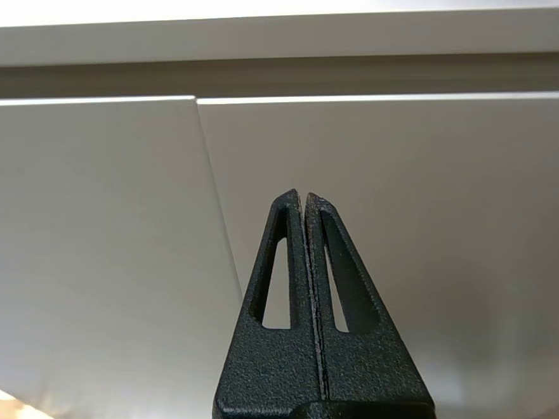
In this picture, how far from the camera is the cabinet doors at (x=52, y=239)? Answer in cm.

36.1 centimeters.

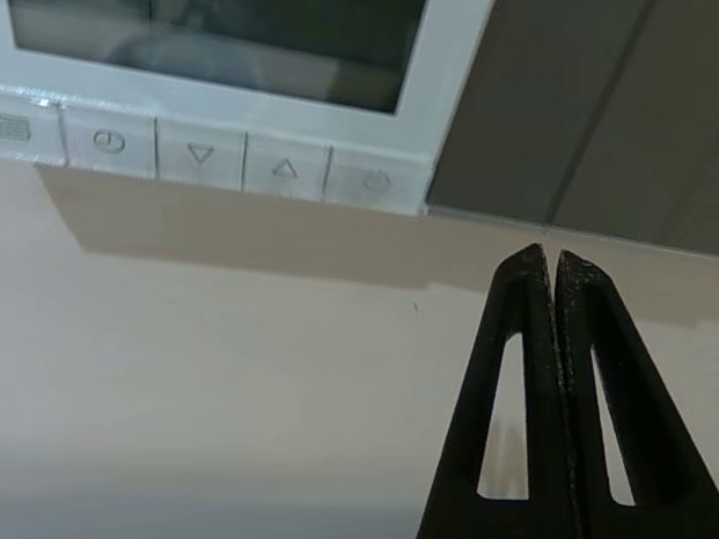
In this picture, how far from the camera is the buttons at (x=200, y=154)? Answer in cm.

15.7 centimeters.

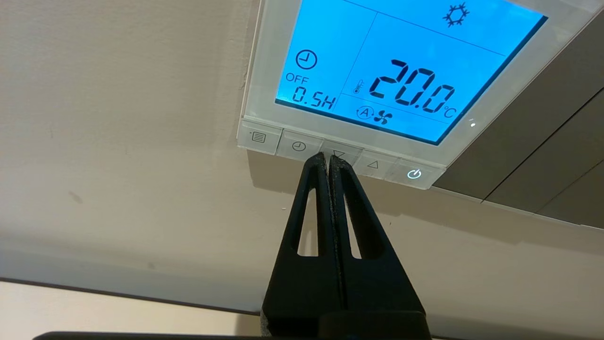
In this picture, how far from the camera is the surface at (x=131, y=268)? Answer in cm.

25.9 centimeters.

